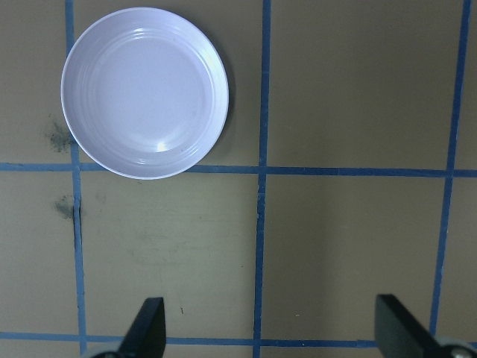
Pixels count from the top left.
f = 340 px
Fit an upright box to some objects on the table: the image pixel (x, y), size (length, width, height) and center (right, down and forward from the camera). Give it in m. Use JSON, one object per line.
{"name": "white plate", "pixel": [144, 95], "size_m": [0.192, 0.191, 0.023], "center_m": [-0.111, -0.100, 0.419]}

